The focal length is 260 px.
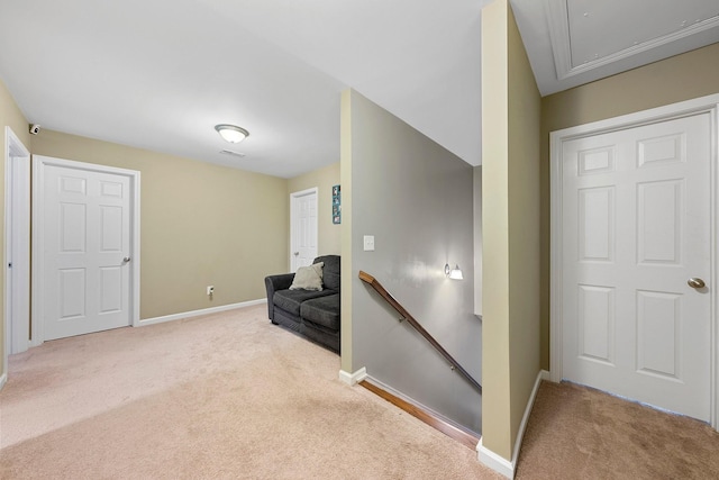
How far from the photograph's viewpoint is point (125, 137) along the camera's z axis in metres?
3.07

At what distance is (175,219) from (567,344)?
4740mm

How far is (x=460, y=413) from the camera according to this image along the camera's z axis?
3.51 m

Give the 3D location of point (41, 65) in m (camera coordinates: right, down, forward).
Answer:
(-2.29, -1.25, 1.83)

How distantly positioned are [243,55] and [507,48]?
1.63m

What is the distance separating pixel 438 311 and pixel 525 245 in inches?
77.7

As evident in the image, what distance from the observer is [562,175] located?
2018 mm

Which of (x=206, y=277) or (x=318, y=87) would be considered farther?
(x=206, y=277)

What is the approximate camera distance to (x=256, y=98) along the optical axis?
2.26 metres

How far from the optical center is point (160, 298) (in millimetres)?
3553

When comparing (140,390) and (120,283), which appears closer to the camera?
(140,390)

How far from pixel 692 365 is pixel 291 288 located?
143 inches

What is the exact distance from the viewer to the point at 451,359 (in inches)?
130

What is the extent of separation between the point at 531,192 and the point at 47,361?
4390mm

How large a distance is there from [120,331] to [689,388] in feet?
17.4

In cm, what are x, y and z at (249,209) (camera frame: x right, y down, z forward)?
(-191, -53, 445)

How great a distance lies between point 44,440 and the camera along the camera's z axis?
56.5 inches

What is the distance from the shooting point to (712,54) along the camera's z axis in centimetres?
152

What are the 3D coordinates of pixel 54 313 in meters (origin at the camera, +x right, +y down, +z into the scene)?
(-3.46, 0.83, 2.90)

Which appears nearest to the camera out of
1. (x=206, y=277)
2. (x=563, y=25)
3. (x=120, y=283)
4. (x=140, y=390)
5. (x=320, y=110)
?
(x=563, y=25)

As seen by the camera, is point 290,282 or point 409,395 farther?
point 290,282

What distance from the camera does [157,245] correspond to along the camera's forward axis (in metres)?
3.56

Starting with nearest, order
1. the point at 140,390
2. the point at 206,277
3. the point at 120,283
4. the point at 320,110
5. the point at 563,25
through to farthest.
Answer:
the point at 563,25 → the point at 140,390 → the point at 320,110 → the point at 120,283 → the point at 206,277
